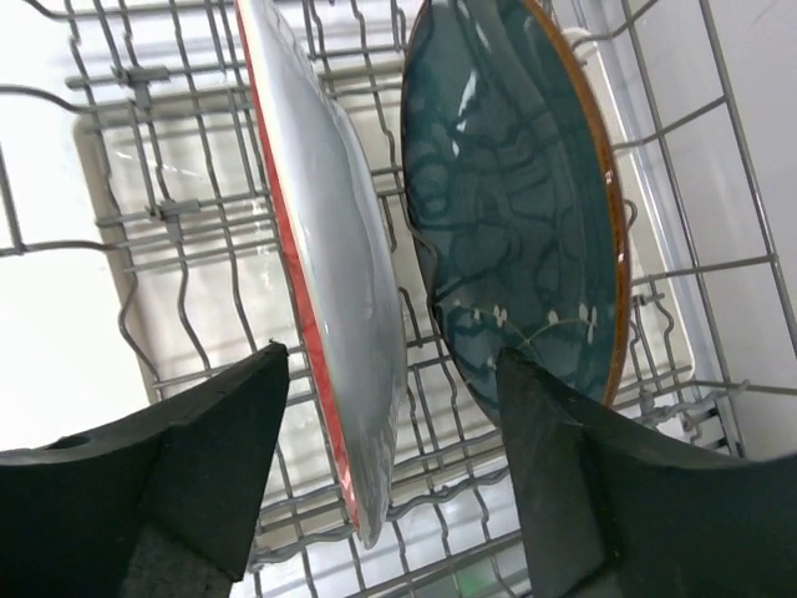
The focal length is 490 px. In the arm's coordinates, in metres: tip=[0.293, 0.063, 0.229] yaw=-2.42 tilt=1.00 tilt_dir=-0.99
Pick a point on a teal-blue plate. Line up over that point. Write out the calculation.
Teal-blue plate: pixel (511, 212)
Going straight down, the gripper lands at: (348, 354)
Error right in the image: about 0.063 m
Error up in the image: about 0.064 m
Image right, in the arm's axes = (cos(yaw), sin(yaw)) = (cos(-2.42), sin(-2.42)) = (-0.751, -0.661)
Image up, in the arm's axes = (-sin(yaw), cos(yaw)) = (0.661, -0.751)
Move = error right * image right + error up * image up = 0.063 * (-0.751, -0.661) + 0.064 * (0.661, -0.751) = (-0.005, -0.090) m
Goal = tip + move = (0.293, 0.063) + (-0.005, -0.090) = (0.288, -0.027) m
Length of the move = sqrt((-0.005)^2 + (-0.090)^2) = 0.090 m
Lined up before moving (within 0.02 m)? 0.090 >= 0.02, so no
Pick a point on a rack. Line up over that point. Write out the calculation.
Rack: pixel (126, 212)
Going straight down, the gripper lands at: (348, 354)
Error right in the image: about -0.135 m
Error up in the image: about 0.084 m
Image right, in the arm's axes = (cos(yaw), sin(yaw)) = (cos(-2.42), sin(-2.42)) = (-0.751, -0.661)
Image up, in the arm's axes = (-sin(yaw), cos(yaw)) = (0.661, -0.751)
Move = error right * image right + error up * image up = -0.135 * (-0.751, -0.661) + 0.084 * (0.661, -0.751) = (0.157, 0.026) m
Goal = tip + move = (0.293, 0.063) + (0.157, 0.026) = (0.450, 0.089) m
Length of the move = sqrt(0.157^2 + 0.026^2) = 0.159 m
Lined up before moving (within 0.02 m)? 0.159 >= 0.02, so no
